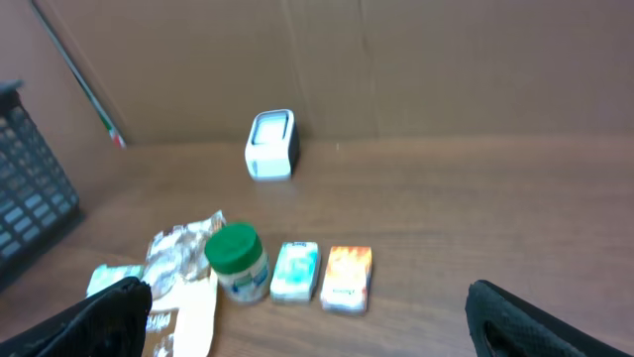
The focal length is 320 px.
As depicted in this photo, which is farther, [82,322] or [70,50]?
[70,50]

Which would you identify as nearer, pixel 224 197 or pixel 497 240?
pixel 497 240

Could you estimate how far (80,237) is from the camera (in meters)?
0.620

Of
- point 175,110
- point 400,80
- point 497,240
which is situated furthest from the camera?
point 175,110

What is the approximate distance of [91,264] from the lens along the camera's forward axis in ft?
1.790

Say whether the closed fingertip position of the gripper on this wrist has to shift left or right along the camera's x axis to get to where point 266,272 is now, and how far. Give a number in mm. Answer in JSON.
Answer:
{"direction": "left", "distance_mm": 58}

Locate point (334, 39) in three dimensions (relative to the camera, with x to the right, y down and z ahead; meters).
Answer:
(0.037, -0.250, 0.584)

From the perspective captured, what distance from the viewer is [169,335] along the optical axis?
1.187 feet

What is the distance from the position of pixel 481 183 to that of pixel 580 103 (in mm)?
211

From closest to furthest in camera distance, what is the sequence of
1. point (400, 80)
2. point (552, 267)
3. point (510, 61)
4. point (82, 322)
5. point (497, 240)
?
point (82, 322) → point (552, 267) → point (497, 240) → point (510, 61) → point (400, 80)

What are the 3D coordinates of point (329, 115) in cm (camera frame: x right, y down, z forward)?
(3.2, -13.0, 68.4)

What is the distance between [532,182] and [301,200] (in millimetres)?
350

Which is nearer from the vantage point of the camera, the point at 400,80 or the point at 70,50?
the point at 400,80

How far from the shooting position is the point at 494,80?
1.733 feet

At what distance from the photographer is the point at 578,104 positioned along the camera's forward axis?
506 mm

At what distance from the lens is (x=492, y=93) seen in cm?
54.2

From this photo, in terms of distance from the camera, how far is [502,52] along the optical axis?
50.1 centimetres

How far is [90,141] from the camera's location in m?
1.036

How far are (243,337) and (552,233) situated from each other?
0.388 m

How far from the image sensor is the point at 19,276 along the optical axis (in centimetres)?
56.1

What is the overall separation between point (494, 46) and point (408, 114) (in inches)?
6.98

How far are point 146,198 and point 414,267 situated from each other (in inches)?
22.29

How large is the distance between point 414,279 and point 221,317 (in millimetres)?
241

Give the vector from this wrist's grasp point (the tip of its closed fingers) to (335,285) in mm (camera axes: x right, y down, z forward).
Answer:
(24, 88, 270)

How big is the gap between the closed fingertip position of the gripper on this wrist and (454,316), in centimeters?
30.0

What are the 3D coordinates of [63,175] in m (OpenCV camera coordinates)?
(-0.499, -0.004, 0.635)

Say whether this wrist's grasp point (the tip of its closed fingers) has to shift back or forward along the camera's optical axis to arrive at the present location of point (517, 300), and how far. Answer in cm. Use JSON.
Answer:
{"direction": "back", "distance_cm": 1.8}
